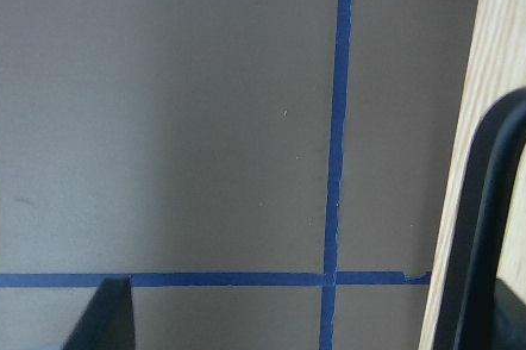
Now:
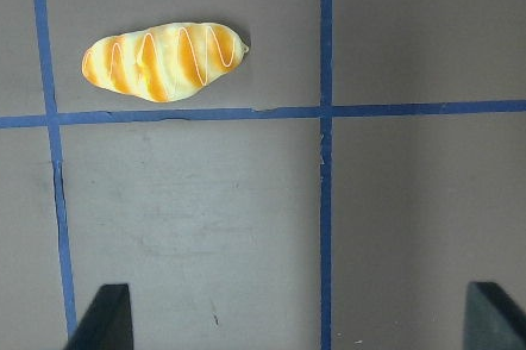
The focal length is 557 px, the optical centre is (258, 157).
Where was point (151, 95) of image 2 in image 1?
out of view
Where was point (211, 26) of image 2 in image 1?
out of view
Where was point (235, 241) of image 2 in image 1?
out of view
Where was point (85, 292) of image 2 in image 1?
out of view
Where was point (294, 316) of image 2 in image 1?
out of view
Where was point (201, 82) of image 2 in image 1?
out of view
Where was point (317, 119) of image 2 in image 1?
out of view
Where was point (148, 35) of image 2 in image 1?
out of view
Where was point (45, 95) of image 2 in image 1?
out of view
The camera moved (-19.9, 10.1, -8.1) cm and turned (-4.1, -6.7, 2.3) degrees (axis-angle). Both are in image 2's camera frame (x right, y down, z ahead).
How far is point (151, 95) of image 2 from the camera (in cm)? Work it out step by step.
In image 1: out of view, so can't triangulate
Depth by eye ≈ 45.6 cm
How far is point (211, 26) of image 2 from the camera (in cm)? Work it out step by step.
In image 1: out of view, so can't triangulate
Depth by eye ≈ 44.5 cm
